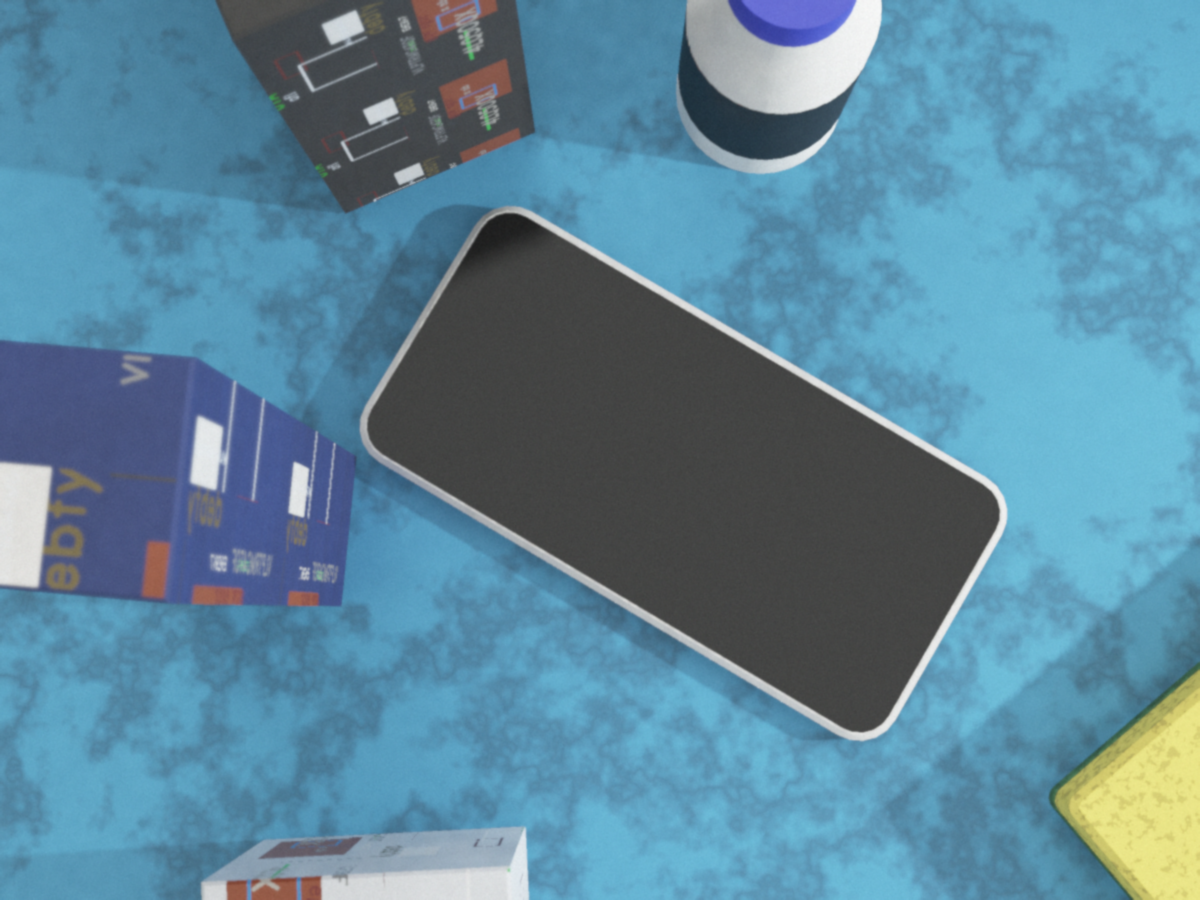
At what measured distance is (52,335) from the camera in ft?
1.61

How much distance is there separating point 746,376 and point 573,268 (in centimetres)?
5.3

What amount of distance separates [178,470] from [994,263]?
0.27 meters

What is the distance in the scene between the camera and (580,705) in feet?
1.59

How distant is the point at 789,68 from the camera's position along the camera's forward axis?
16.37 inches

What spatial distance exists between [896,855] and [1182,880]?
7.1cm

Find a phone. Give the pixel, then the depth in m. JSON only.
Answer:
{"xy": [684, 472], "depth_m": 0.480}

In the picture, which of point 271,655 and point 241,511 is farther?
point 271,655

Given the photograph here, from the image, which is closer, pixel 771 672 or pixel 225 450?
pixel 225 450

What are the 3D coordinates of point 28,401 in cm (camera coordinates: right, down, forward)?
(-9.1, -0.8, 29.6)

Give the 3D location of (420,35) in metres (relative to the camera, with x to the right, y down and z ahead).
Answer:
(-0.037, -0.086, 0.384)

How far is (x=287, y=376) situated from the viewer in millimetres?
491

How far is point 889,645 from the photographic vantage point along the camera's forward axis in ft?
1.56

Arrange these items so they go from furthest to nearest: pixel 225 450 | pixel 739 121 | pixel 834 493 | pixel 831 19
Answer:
1. pixel 834 493
2. pixel 739 121
3. pixel 831 19
4. pixel 225 450

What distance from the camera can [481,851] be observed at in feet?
1.42

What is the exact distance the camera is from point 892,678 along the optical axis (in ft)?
1.56

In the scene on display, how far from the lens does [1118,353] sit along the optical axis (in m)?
0.49

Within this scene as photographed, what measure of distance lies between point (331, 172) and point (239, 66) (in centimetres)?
6.6
